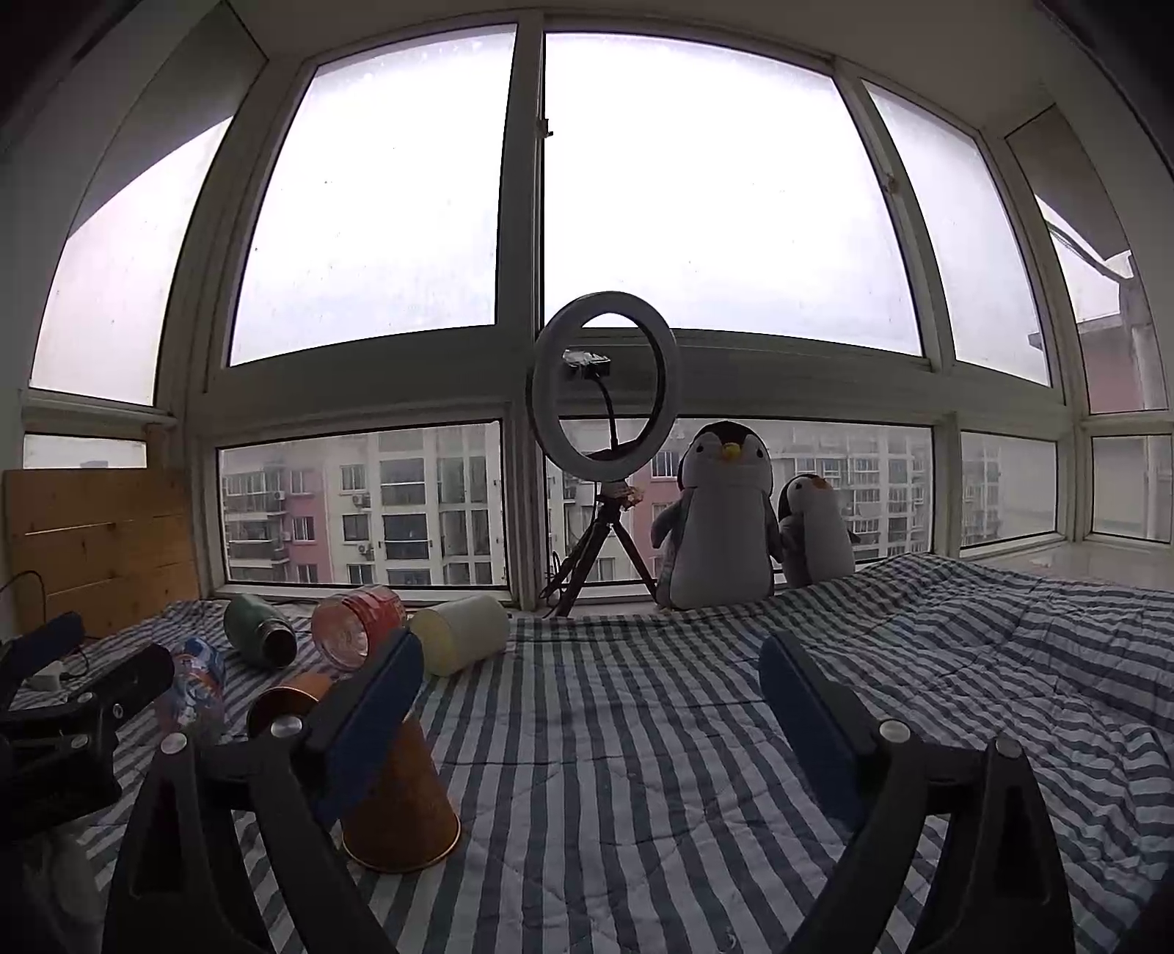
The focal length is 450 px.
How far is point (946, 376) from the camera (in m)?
0.740
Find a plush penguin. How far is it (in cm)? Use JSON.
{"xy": [719, 531], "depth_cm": 64.2}
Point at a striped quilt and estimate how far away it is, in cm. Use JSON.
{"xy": [621, 773], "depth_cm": 26.5}
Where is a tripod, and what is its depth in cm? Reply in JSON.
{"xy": [609, 521], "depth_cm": 65.2}
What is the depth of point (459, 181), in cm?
68.7
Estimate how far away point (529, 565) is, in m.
0.722
